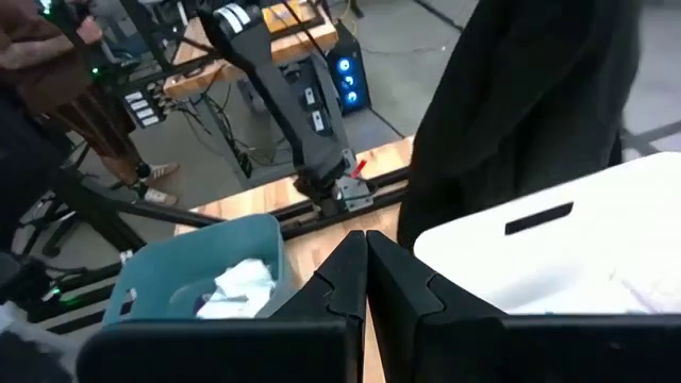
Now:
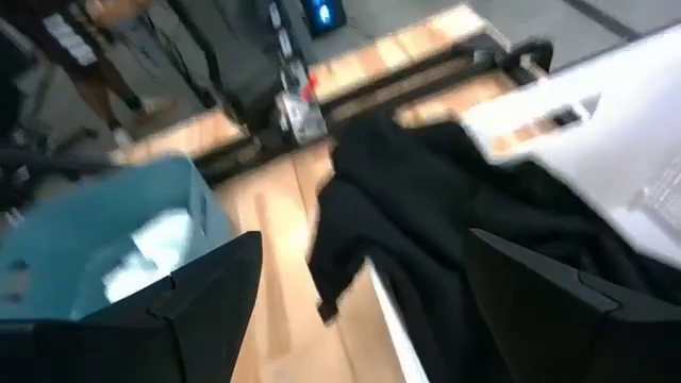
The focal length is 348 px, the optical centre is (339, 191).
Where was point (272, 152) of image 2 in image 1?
[329, 219]
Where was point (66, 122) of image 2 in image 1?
[108, 173]
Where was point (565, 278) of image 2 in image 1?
on the gripper
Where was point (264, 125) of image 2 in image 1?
[327, 195]
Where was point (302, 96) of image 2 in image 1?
[352, 175]
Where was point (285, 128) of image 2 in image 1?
[339, 199]
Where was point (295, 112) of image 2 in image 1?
[347, 187]
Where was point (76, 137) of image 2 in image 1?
[115, 188]
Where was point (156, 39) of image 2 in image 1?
[213, 113]
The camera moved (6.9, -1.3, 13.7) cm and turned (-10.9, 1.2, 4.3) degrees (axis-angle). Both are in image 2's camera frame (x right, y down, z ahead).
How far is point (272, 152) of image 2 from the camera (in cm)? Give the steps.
Match in image 1: (329, 219)
Lens distortion: small
Without the rotation = (329, 219) rotated by (10.9, -1.2, -4.3) degrees = (321, 154)
Shift in x = 321 − 272 = 49 px
Pixels from centre = 321 − 339 = -18 px
Depth = (focal length × move right − pixels from centre × move ahead) ÷ shift = (348 × 6.9 − (-18) × 13.7) ÷ 49 = (2401.2 − (-246.6)) ÷ 49 = 2647.8 ÷ 49 = 54.0 cm
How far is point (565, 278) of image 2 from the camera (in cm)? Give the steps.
Match in image 1: it moves with the camera, so can't triangulate
Depth ≈ 7.3 cm
